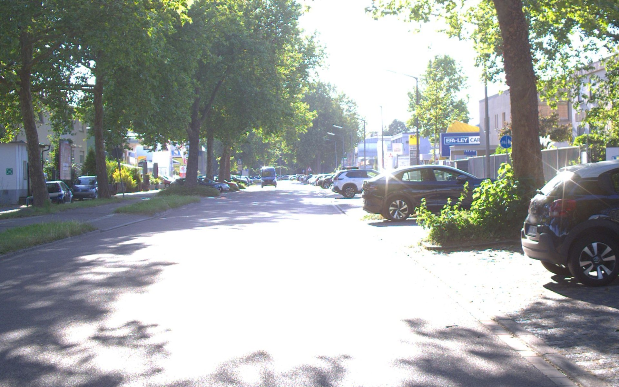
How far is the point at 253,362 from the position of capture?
852cm

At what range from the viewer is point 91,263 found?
18.5 meters

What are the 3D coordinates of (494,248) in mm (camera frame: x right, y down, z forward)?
(3263, 1031, 19327)

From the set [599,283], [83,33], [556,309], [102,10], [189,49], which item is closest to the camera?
[556,309]

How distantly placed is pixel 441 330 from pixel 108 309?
3667 millimetres

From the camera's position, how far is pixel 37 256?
20.5 m

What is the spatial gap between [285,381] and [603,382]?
2.21 metres

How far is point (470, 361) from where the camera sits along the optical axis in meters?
8.63

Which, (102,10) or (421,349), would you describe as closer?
(421,349)

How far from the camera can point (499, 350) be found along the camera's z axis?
925cm

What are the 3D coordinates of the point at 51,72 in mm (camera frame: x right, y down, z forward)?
(-11691, -5297, 50367)

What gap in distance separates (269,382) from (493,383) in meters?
1.57

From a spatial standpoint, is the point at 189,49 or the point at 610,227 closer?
the point at 610,227

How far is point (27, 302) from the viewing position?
1300cm

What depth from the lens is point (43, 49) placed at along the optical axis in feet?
148

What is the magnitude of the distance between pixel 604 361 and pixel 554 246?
15.4 feet

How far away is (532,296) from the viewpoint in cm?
1274

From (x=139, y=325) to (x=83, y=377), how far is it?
2.62 metres

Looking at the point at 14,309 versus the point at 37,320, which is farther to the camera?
the point at 14,309

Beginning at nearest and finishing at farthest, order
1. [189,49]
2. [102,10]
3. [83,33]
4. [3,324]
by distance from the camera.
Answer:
1. [3,324]
2. [102,10]
3. [83,33]
4. [189,49]

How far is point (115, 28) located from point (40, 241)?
1784cm

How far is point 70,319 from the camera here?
11.0m

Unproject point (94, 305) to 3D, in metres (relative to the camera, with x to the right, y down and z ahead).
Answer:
(-2.35, 1.27, 12.19)
